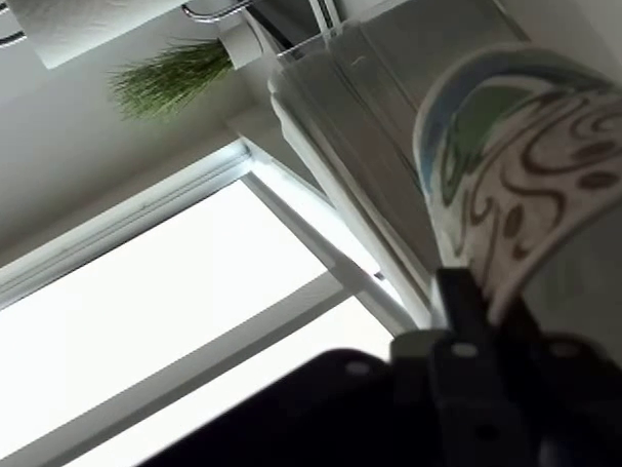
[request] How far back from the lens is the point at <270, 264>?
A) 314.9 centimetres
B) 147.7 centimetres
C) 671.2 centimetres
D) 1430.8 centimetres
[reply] B
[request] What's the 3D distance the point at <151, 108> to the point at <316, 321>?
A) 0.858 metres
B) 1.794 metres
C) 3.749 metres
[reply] A
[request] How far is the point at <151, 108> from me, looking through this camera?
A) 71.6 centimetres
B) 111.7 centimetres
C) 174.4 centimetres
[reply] C
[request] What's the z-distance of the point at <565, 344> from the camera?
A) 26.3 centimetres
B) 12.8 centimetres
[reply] B
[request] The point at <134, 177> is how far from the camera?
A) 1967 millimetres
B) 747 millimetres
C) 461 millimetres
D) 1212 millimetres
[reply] A
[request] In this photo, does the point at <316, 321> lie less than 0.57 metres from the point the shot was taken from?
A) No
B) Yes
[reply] A
